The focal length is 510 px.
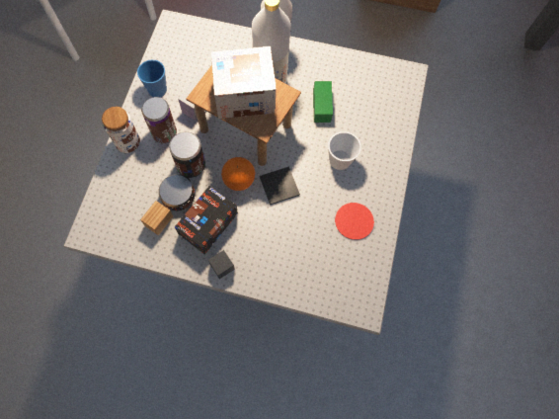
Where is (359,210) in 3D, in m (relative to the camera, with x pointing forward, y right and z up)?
(1.226, 0.190, -0.003)

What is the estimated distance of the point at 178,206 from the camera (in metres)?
1.19

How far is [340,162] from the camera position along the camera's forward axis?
120.4 centimetres

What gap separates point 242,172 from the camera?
3.856ft

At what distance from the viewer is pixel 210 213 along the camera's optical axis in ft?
3.78

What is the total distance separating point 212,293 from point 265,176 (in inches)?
27.35

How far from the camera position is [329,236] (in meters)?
1.21

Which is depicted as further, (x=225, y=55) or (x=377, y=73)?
(x=377, y=73)

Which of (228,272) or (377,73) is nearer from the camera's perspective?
(228,272)

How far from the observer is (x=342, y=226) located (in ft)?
3.97

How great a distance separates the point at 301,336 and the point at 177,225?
0.79m

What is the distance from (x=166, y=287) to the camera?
5.881 feet

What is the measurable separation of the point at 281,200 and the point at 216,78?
33.7 cm

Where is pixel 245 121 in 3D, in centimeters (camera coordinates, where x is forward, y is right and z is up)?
(112.9, -7.6, 19.8)

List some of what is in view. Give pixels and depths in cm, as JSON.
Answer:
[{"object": "block", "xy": [221, 264], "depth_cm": 113.3}, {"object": "box", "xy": [206, 219], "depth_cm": 114.6}, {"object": "cup", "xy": [151, 74], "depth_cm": 129.8}, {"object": "can", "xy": [159, 120], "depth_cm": 116.3}]

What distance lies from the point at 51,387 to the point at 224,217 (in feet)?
3.29

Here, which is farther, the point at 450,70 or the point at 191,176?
the point at 450,70

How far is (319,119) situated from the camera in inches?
50.77
